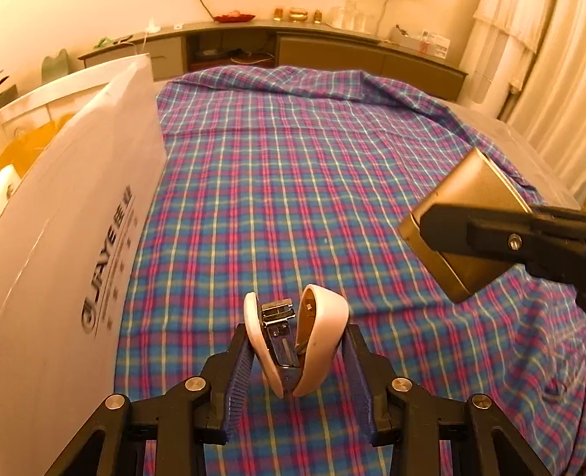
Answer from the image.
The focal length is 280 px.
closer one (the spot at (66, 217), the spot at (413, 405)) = The spot at (413, 405)
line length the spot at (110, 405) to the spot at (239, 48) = 1.793 m
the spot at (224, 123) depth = 0.320 m
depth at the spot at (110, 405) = 0.055 m
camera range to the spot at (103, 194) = 0.129 m
